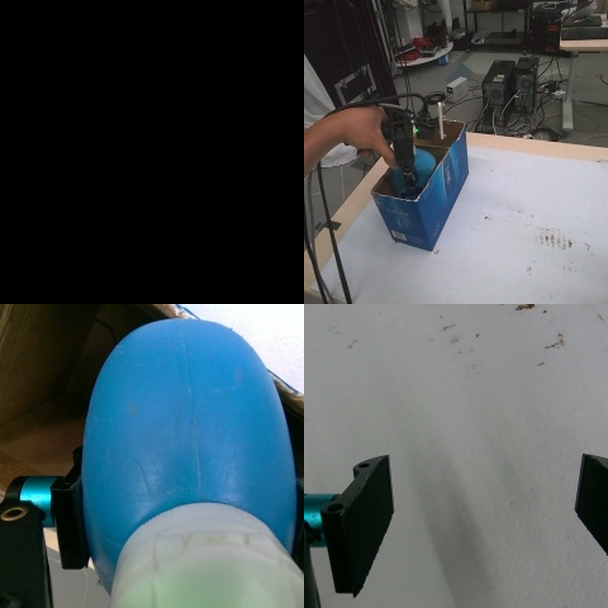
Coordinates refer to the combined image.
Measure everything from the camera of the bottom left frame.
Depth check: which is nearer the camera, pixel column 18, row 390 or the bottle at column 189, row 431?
the bottle at column 189, row 431
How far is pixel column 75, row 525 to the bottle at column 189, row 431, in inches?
1.7 inches
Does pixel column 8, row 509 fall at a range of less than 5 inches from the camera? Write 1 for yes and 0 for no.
1
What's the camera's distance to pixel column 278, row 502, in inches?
3.0 inches
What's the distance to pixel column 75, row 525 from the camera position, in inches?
3.2 inches
